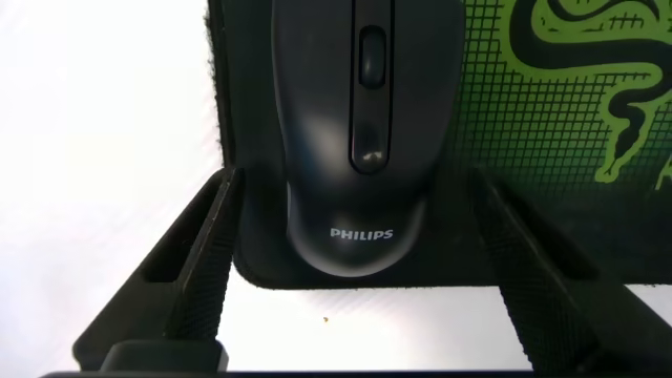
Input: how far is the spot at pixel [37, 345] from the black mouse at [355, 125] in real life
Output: roughly 19.5 cm
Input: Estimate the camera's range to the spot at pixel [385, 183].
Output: It's about 10.2 cm away.
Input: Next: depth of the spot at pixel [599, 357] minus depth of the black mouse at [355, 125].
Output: That's about -3.3 cm.
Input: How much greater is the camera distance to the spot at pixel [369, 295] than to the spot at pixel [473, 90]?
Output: Roughly 3.6 cm.
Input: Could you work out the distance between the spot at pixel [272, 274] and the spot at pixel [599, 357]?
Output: Roughly 12.2 cm in a straight line.
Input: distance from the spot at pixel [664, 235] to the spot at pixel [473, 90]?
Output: My estimate is 12.0 cm.
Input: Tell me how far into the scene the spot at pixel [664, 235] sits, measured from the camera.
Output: About 15.6 cm.
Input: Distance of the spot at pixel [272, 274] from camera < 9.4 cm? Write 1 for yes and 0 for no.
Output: 0
